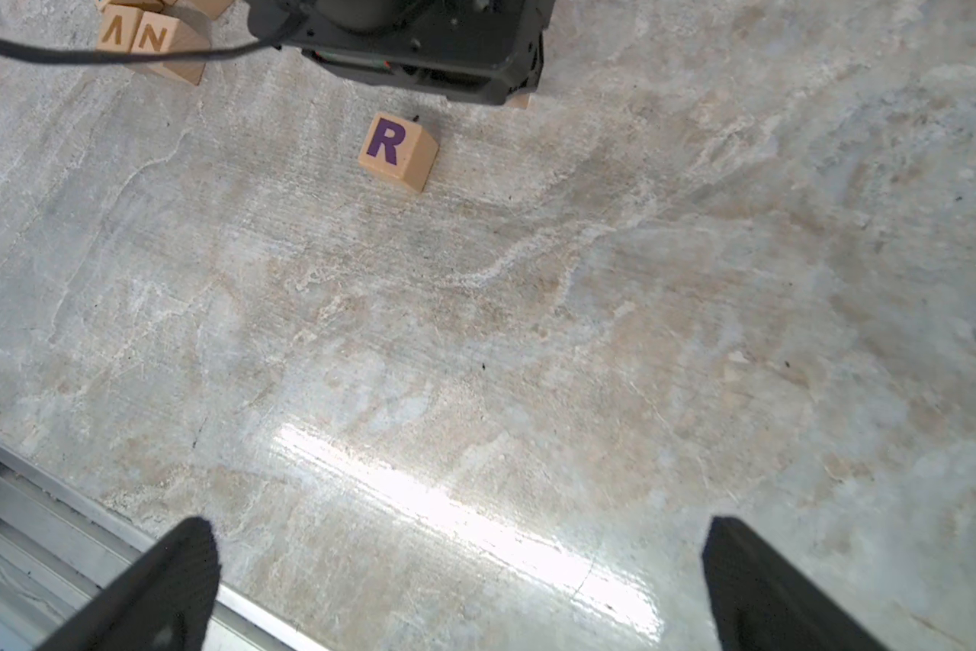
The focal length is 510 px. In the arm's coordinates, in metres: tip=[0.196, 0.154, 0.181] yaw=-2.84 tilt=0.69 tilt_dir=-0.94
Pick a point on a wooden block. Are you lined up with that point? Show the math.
Wooden block: pixel (397, 154)
Spot straight below the gripper: (559, 424)
Error right in the image: about -0.079 m
Error up in the image: about 0.127 m
Image right, in the arm's axes = (cos(yaw), sin(yaw)) = (cos(-2.84), sin(-2.84)) = (-0.955, -0.297)
Image up, in the arm's axes = (-sin(yaw), cos(yaw)) = (0.297, -0.955)
Move = error right * image right + error up * image up = -0.079 * (-0.955, -0.297) + 0.127 * (0.297, -0.955) = (0.113, -0.098) m
Target = tip + move = (0.196, 0.154) + (0.113, -0.098) = (0.309, 0.056) m
Distance to move = sqrt(0.113^2 + (-0.098)^2) = 0.150 m
Lined up (within 0.02 m)? 0.150 >= 0.02, so no
